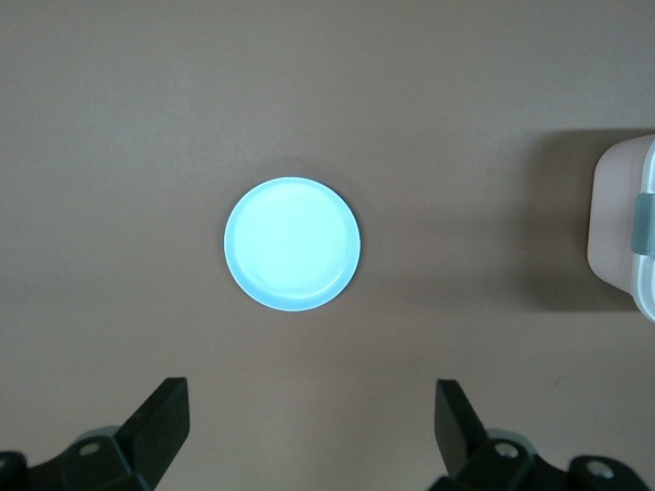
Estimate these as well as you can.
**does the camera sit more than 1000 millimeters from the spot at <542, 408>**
no

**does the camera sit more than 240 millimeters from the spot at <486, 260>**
yes

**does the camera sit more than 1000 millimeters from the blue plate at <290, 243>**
no

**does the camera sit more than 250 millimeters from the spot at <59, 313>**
yes

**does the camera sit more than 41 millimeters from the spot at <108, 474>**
yes

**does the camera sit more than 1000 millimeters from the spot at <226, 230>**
no

